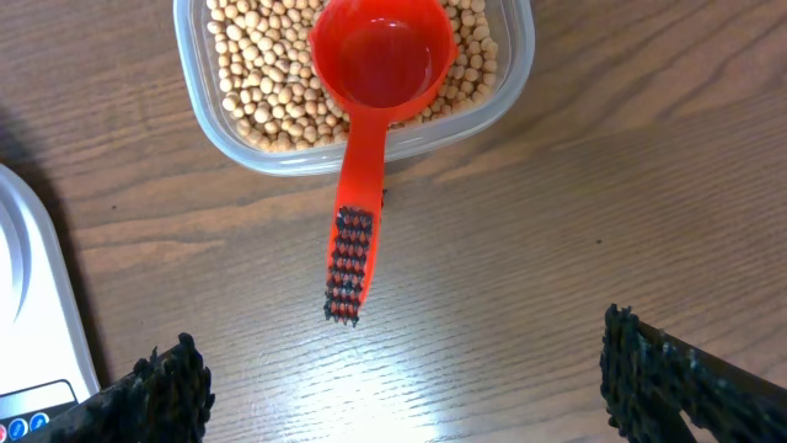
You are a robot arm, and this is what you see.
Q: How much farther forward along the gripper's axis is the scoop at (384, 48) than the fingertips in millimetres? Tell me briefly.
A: Close to 150 mm.
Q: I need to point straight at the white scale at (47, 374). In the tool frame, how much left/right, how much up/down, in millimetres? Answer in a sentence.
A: The gripper should go 208 mm to the left and 114 mm down.
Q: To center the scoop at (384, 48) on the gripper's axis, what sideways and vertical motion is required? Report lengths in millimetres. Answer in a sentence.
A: In the gripper's frame, pointing the fingers straight at the scoop at (384, 48) calls for a shift of 4 mm to the left and 66 mm up.
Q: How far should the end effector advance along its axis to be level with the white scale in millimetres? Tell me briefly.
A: Around 105 mm to go.
